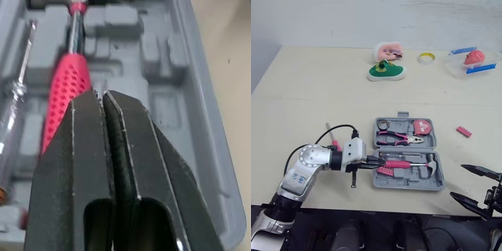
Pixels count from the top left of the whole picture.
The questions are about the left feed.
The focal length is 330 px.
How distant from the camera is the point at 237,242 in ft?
0.396

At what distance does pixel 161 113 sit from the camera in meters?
0.174

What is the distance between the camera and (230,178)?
0.138 metres

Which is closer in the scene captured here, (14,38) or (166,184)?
(166,184)

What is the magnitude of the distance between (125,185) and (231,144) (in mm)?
122

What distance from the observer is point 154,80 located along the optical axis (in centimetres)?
18.7

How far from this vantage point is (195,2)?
0.831 feet

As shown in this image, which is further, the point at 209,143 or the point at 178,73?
the point at 178,73

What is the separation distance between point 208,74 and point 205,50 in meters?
0.048

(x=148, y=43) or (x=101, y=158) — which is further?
(x=148, y=43)

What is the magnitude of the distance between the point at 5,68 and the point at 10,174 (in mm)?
67

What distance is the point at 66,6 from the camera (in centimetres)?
22.4

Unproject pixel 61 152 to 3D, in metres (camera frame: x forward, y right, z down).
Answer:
(0.066, -0.013, 0.006)

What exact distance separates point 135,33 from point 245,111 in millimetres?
81

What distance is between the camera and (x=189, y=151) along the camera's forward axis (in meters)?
0.161

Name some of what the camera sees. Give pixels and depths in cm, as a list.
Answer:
- pink-handled hammer (64, 82): 16.8 cm

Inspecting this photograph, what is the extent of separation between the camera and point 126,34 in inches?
8.16

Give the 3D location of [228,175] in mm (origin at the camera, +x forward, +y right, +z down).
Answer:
(138, 41, 20)
